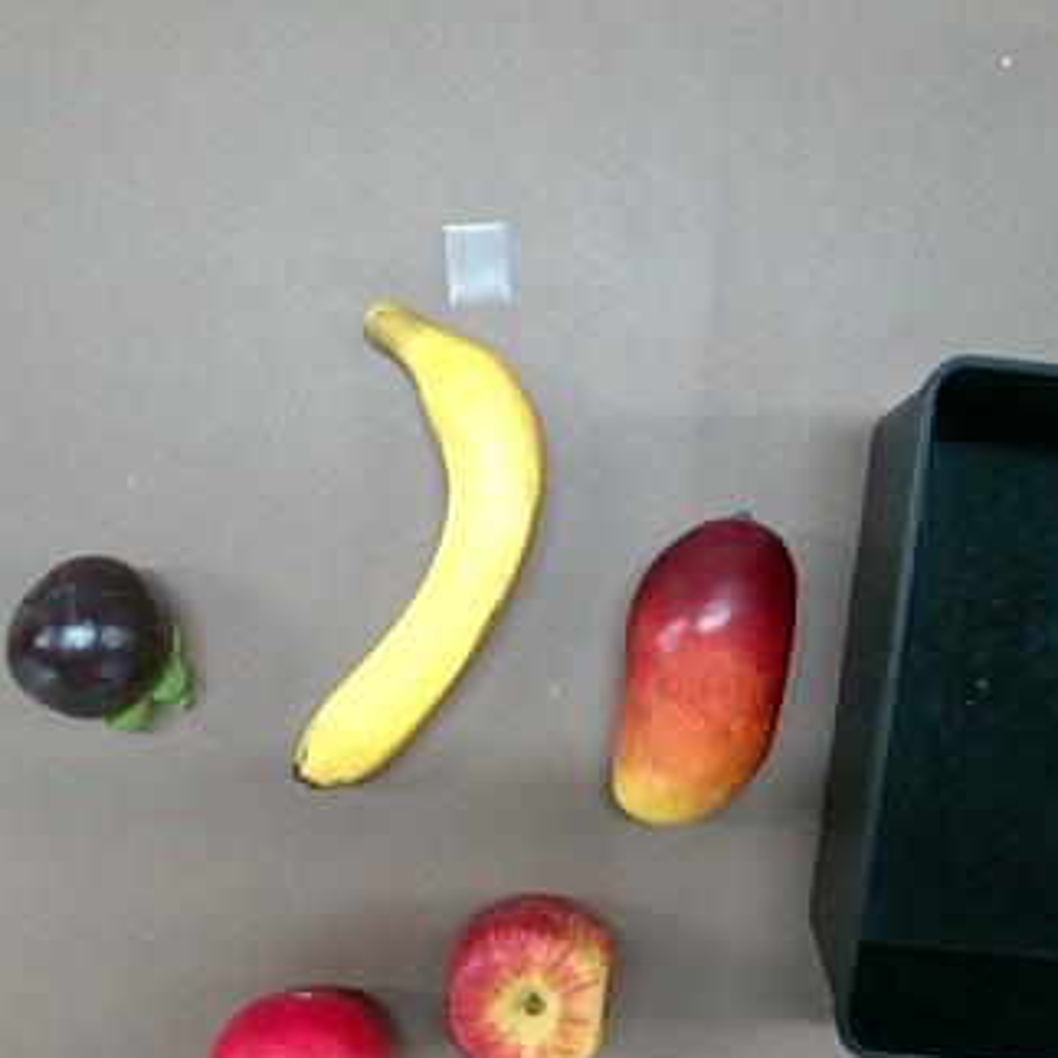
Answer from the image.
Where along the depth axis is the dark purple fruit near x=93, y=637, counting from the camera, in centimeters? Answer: I'd say 46.7 centimeters.
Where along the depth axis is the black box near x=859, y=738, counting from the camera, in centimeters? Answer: I'd say 45.9 centimeters.
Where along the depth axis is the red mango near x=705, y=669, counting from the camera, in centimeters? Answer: I'd say 46.4 centimeters.
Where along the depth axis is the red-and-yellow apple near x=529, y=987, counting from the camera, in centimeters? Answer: I'd say 48.3 centimeters.
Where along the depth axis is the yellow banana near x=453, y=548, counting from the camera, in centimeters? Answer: I'd say 47.8 centimeters.
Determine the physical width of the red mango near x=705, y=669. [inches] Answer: 2.4 inches wide.
